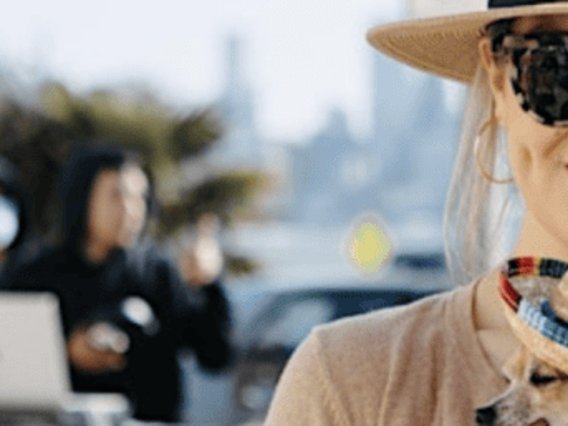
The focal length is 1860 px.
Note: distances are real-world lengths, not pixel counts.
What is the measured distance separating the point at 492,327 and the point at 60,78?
20.1 metres

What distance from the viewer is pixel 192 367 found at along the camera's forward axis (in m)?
8.44

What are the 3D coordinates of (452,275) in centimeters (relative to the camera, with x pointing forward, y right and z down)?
(207, 19, 7)

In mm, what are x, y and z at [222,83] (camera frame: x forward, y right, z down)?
(23024, -758, -1599)

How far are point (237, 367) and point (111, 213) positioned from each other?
0.74 m

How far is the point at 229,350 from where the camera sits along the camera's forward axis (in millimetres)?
6997

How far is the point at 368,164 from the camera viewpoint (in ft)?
84.4

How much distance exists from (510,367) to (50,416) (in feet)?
14.9

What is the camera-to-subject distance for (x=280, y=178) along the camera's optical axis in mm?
24633

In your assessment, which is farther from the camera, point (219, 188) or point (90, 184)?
point (219, 188)

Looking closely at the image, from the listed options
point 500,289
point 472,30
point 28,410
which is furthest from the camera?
point 28,410

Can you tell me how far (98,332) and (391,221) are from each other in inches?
369

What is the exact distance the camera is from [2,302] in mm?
5856

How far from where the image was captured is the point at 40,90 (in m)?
21.5

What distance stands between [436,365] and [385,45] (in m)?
0.48

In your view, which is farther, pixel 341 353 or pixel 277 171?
pixel 277 171

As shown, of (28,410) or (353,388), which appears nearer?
(353,388)

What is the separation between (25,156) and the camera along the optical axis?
20.9 m

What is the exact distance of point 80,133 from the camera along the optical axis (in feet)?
69.3

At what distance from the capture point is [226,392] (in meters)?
7.25

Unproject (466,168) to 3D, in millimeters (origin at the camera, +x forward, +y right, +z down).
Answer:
(1998, 196, -48)

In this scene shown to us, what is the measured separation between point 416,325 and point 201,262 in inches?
229

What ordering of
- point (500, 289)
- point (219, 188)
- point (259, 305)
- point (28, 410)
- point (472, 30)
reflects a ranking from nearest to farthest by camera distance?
point (500, 289) → point (472, 30) → point (28, 410) → point (259, 305) → point (219, 188)
